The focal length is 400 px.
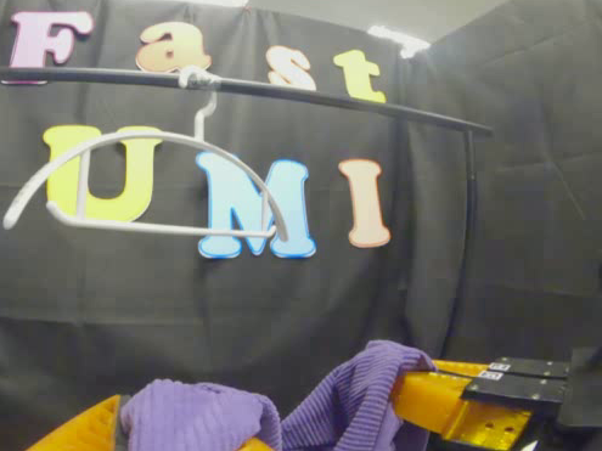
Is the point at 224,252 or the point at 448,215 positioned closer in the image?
the point at 224,252

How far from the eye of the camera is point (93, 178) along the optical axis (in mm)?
904

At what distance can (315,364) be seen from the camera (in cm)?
103.1

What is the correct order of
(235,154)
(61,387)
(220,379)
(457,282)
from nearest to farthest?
(61,387) → (220,379) → (235,154) → (457,282)

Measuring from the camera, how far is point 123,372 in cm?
78.3

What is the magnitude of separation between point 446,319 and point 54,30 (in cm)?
170.6

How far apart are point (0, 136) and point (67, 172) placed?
23.9cm

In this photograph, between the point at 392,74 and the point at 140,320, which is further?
the point at 392,74

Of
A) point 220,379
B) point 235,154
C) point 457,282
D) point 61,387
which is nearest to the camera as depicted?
point 61,387

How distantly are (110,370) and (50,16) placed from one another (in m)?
1.225

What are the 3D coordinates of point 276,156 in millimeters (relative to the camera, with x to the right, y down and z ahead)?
(-66, -227, 1128)

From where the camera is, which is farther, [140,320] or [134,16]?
[134,16]

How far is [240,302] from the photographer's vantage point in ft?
3.114

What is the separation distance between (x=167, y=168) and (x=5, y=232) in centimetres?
47.1

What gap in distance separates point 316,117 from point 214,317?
0.765 metres

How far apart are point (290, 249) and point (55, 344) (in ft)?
2.146

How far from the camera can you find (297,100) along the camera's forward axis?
456 mm

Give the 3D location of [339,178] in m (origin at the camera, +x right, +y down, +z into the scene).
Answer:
(0.124, -0.158, 1.189)

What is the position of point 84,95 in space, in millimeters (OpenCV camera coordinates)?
(-593, -430, 922)

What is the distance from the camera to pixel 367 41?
1444 mm

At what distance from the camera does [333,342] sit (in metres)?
1.066

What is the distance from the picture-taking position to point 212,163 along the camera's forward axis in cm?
98.8

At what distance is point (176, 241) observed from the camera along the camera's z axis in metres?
0.919
